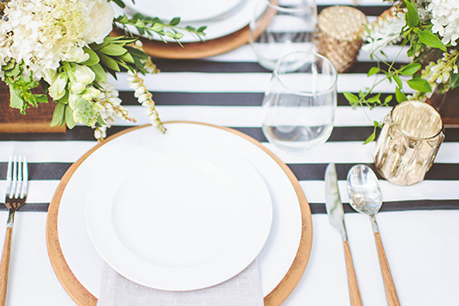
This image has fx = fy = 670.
> The gold-rimmed charger at pixel (91, 298) vs the spot at (150, 131): is the first one nearer the camera? Return a boolean.
true
> Give the depth of the fork relative to the camera.
Estimated at 82.0 cm.
> How far away does the butter knife sit from the point where this was shot?
81.2 cm, roughly.
> Along the viewing direction, how far away is the spoon?
Approximately 84.3 cm.
> Quick one: depth of the spot at (402, 195)?
Depth: 86.3 cm.
> Can you tell if the spot at (445, 179) is more than 40 cm away from the camera? Return a boolean.
true
> how far away is the spot at (363, 158) from the camera in this shot
It's roughly 89.7 cm from the lens.
